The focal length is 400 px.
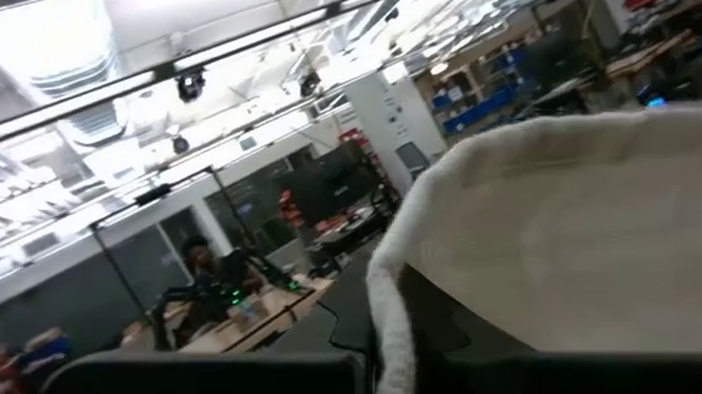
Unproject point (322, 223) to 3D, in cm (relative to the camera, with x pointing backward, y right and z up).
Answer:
(-290.1, -20.5, -18.8)

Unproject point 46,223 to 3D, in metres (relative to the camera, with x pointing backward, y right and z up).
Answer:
(-4.041, -3.157, -0.271)

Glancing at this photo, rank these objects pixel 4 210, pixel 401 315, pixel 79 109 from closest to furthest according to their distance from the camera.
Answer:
pixel 401 315 < pixel 79 109 < pixel 4 210

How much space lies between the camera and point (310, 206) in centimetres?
287.5

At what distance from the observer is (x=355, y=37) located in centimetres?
471.9

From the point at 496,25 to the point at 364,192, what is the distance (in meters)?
3.04

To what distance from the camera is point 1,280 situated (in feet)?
12.91

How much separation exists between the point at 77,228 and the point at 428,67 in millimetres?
4294

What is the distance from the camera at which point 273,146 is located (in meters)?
4.61

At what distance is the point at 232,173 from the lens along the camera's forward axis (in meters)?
4.46

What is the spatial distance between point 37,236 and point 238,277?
8.640ft

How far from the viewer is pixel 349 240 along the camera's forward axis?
9.243 ft

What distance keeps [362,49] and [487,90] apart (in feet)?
5.05

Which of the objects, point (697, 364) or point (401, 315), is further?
point (401, 315)

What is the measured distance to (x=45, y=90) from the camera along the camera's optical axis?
2480mm

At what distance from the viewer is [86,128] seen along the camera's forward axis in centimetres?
345.4

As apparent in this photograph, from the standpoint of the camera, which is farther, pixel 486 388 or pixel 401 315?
pixel 401 315

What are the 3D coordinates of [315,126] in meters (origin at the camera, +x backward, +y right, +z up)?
(-4.740, -0.423, 0.834)

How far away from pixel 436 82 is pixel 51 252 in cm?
463.8

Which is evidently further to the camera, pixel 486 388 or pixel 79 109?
pixel 79 109

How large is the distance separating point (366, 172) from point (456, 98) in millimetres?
2480

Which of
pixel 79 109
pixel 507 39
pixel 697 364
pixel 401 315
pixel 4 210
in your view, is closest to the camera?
pixel 697 364

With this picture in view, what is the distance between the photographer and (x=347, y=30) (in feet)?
15.29
